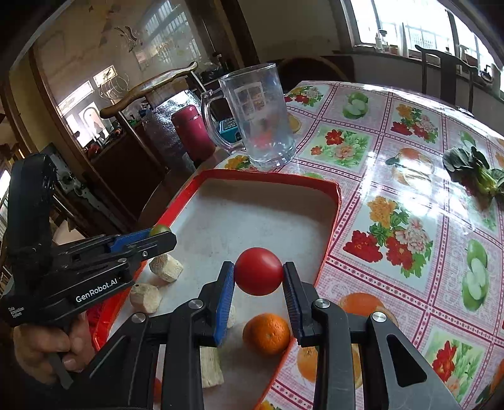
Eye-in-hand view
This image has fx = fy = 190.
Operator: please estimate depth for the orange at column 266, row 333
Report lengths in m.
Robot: Roughly 0.120 metres.
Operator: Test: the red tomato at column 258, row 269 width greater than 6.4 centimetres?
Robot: No.
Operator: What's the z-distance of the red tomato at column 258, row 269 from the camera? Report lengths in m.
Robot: The red tomato at column 258, row 269 sits about 0.112 metres away.
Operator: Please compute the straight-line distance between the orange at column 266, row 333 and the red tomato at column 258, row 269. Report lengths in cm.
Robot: They're about 5.3 centimetres apart.
